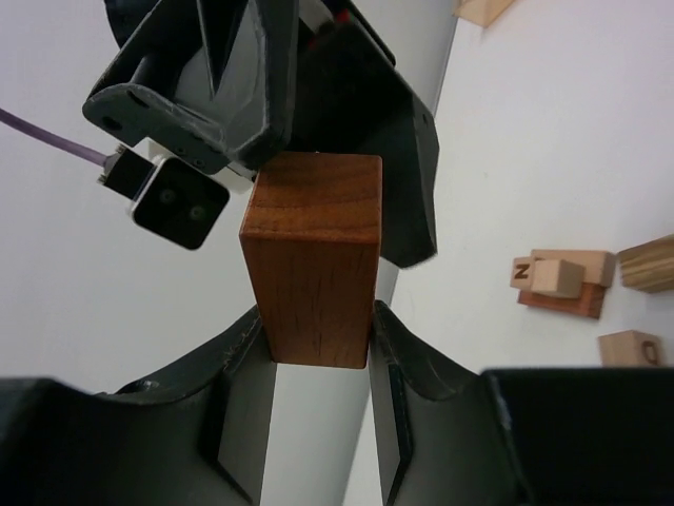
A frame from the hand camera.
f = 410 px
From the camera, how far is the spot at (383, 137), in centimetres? approx. 15.6cm
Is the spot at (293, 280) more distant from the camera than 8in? no
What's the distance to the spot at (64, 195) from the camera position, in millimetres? approx. 674mm
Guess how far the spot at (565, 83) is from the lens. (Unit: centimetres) approx. 46.8cm
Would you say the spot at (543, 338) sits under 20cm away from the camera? no
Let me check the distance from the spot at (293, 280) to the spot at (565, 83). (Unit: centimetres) approx. 50.2cm
